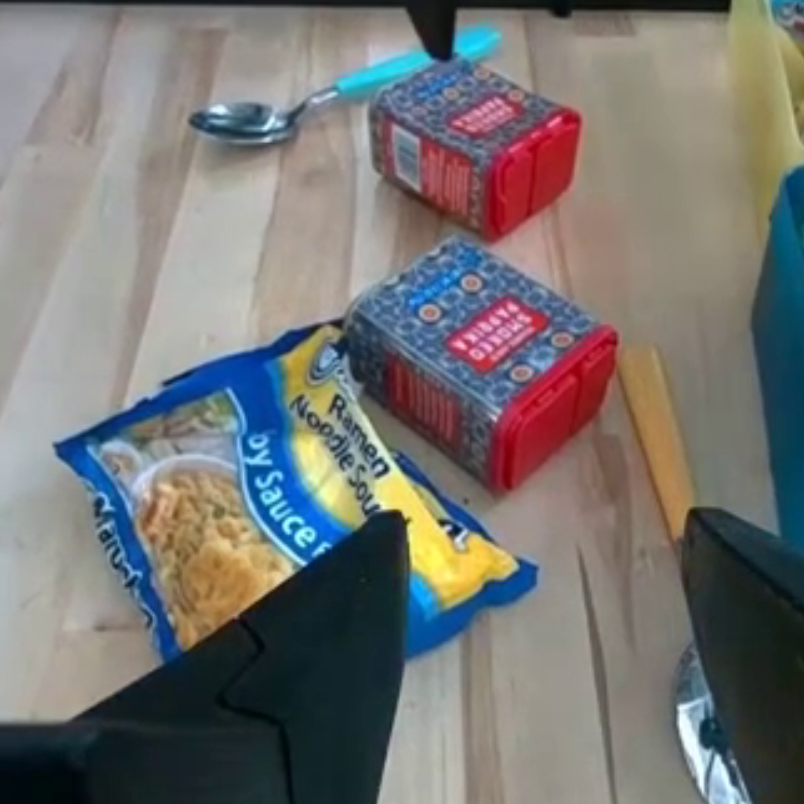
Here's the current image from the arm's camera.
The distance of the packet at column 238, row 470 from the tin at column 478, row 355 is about 9.1cm.
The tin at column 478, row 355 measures 9.1cm across.
